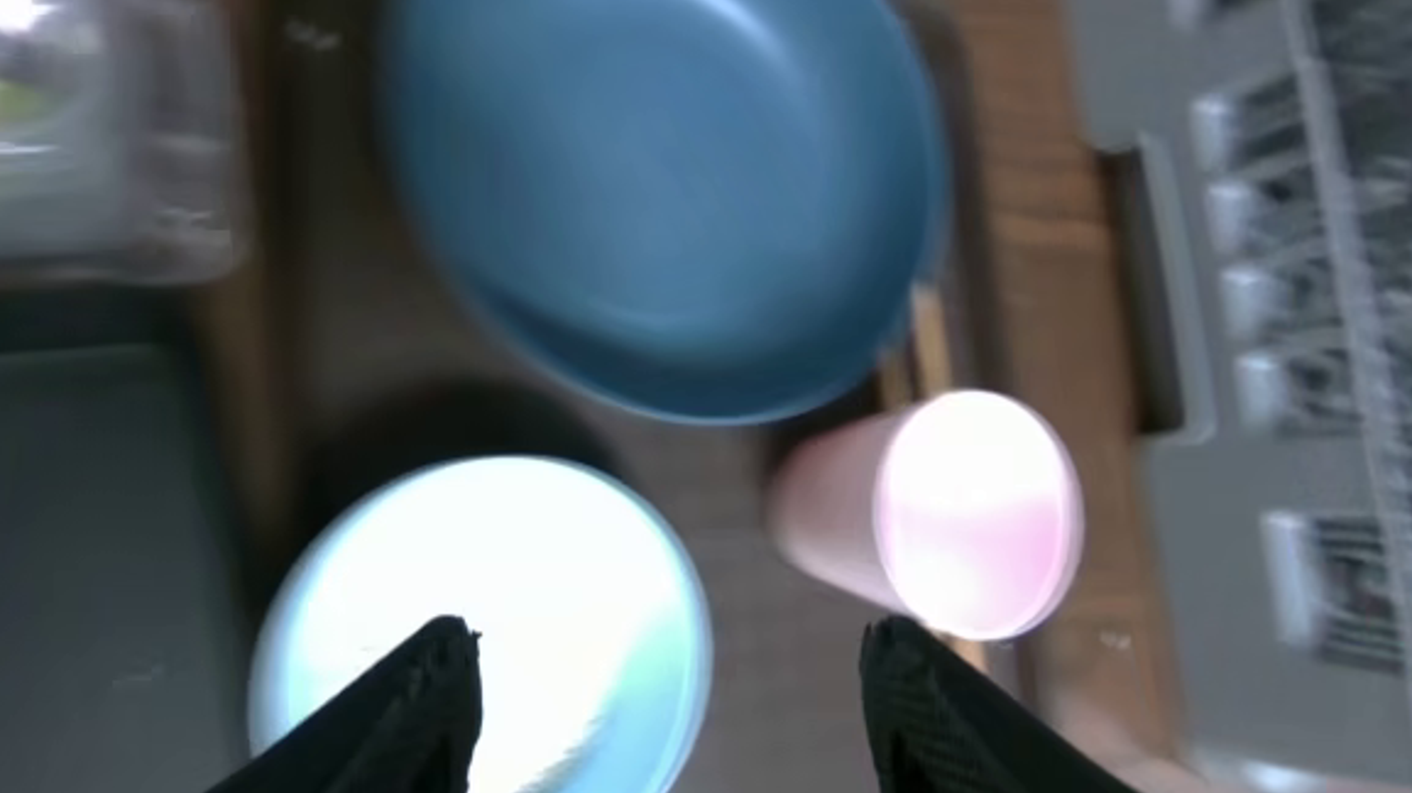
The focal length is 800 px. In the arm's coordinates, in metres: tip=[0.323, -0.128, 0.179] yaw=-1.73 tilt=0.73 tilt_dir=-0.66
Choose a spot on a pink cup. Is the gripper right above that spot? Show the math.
Pink cup: at (896, 476)
Where the gripper would land: (445, 566)
Offset right in the picture ≈ 0.121 m
Offset up in the picture ≈ 0.030 m
Picture right, in the arm's axes = (cos(yaw), sin(yaw)) = (cos(-1.73), sin(-1.73)) = (-0.159, -0.987)
Picture up, in the arm's axes = (-sin(yaw), cos(yaw)) = (0.987, -0.159)
Move = offset right × picture right + offset up × picture up = 0.121 × (-0.159, -0.987) + 0.030 × (0.987, -0.159) = (0.010, -0.124) m
Goal = tip + move = (0.323, -0.128) + (0.010, -0.124) = (0.333, -0.252) m
Distance to move = √(0.010² + (-0.124)²) = 0.124 m
Lined up (within 0.02 m)? 0.124 ≥ 0.02, so no
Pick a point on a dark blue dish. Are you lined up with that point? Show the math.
Dark blue dish: at (664, 128)
Where the gripper would land: (445, 566)
Offset right in the picture ≈ 0.074 m
Offset up in the picture ≈ 0.168 m
Picture right, in the arm's axes = (cos(yaw), sin(yaw)) = (cos(-1.73), sin(-1.73)) = (-0.159, -0.987)
Picture up, in the arm's axes = (-sin(yaw), cos(yaw)) = (0.987, -0.159)
Move = offset right × picture right + offset up × picture up = 0.074 × (-0.159, -0.987) + 0.168 × (0.987, -0.159) = (0.154, -0.100) m
Goal = tip + move = (0.323, -0.128) + (0.154, -0.100) = (0.477, -0.228) m
Distance to move = √(0.154² + (-0.100)²) = 0.184 m
Lined up (within 0.02 m)? 0.184 ≥ 0.02, so no
